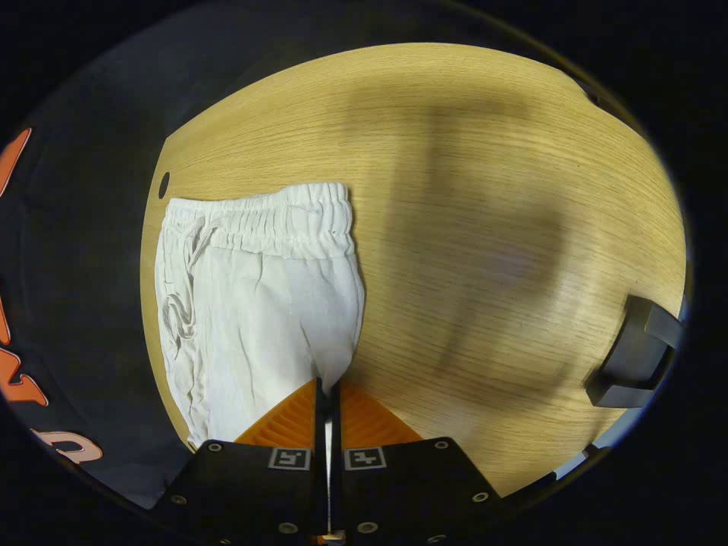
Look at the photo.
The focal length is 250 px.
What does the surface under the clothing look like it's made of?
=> Light wood or wood-effect laminate
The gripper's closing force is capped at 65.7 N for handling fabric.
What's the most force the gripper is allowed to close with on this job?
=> 65.7 N
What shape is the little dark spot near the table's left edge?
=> Oval
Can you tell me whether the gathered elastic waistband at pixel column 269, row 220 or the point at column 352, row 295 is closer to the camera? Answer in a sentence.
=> Of the gathered elastic waistband at pixel column 269, row 220 and the point at column 352, row 295, the lower depth value goes to the point at column 352, row 295.
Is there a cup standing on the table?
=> No
